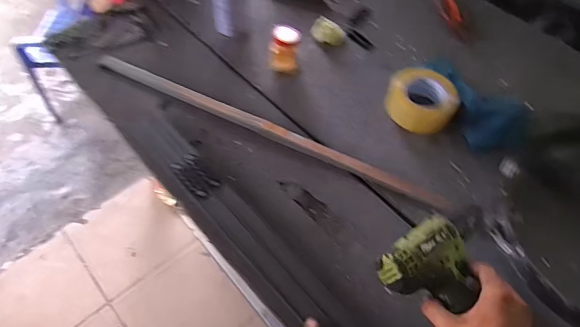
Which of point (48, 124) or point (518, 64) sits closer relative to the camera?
point (518, 64)

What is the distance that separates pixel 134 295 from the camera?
1.633 metres

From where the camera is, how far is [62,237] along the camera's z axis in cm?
172.4

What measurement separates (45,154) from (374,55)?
5.681 feet

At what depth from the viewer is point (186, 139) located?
2.380 feet

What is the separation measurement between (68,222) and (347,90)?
4.943 ft

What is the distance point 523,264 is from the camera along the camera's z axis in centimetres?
59.3

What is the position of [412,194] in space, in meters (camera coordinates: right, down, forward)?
(0.207, 0.052, 0.690)

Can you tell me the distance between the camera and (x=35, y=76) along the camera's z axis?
2011mm

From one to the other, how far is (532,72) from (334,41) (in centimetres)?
44.3

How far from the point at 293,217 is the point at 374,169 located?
0.167 metres

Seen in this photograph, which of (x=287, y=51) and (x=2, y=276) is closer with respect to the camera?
(x=287, y=51)

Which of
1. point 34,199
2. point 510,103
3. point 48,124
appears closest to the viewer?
point 510,103

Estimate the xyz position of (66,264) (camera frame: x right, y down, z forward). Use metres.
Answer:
(-0.903, 0.407, 1.652)

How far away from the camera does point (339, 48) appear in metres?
0.860

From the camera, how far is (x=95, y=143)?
1.982 meters

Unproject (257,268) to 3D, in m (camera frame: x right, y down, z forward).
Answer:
(-0.051, 0.164, 0.638)

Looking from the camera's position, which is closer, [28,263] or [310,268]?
[310,268]

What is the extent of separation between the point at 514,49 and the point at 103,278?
64.82 inches

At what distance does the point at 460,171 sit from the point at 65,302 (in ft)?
5.211

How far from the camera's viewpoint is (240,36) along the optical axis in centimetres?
87.6

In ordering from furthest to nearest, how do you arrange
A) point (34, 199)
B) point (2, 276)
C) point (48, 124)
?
point (48, 124)
point (34, 199)
point (2, 276)

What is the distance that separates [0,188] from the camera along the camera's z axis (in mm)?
1841
